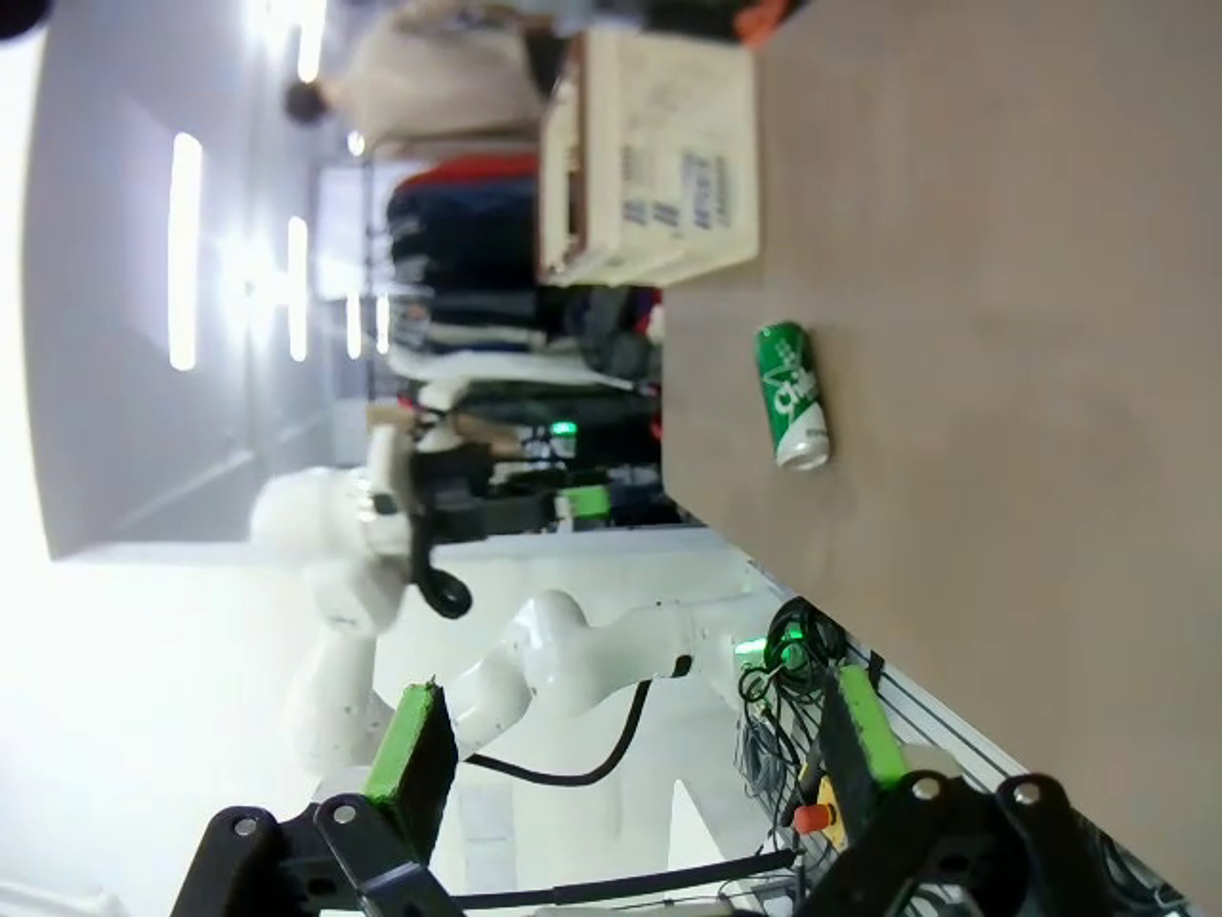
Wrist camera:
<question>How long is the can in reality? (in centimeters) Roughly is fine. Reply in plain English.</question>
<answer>That's around 14 cm.</answer>
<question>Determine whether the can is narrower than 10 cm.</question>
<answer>Yes</answer>
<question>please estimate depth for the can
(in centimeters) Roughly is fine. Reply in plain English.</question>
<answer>It's 62 cm away.</answer>
